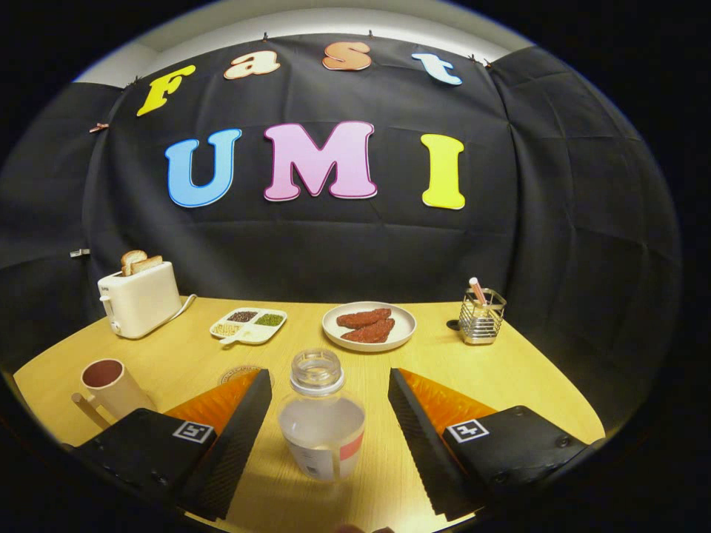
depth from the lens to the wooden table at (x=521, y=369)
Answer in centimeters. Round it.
Roughly 30 cm.
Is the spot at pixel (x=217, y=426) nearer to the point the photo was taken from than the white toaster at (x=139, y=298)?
Yes
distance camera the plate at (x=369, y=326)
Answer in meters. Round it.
Roughly 0.48 m from the viewpoint.
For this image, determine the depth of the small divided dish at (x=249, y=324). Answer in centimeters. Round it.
Around 46 cm.
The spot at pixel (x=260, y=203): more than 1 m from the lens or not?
No
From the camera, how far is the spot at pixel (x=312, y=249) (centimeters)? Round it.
About 72 cm from the camera.
